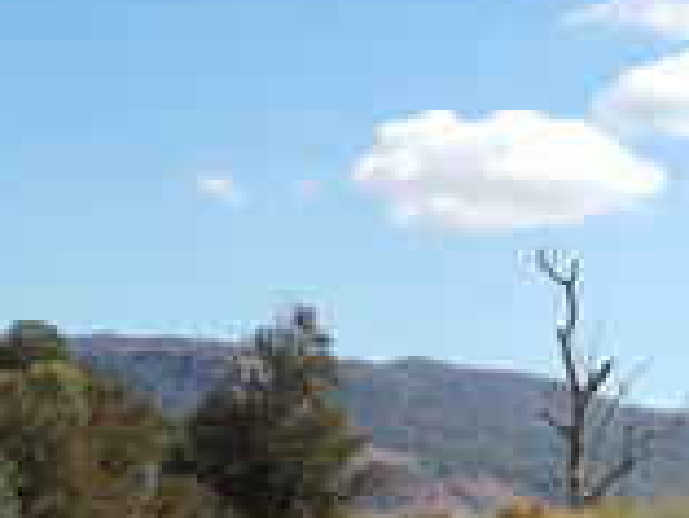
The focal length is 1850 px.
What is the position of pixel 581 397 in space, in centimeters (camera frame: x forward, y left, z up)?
(5345, -633, -389)

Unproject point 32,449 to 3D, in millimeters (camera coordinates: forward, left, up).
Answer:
(73995, 12497, -7708)

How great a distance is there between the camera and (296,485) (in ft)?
244

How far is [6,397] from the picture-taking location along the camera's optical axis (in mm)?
76495

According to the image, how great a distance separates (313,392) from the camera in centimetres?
7636

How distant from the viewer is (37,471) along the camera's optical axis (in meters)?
73.3

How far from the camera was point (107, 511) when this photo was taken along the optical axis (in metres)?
73.4

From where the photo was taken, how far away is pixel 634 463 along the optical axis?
180ft

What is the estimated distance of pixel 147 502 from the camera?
75458 millimetres

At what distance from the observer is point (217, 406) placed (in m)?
76.8

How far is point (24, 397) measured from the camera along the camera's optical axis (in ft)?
253
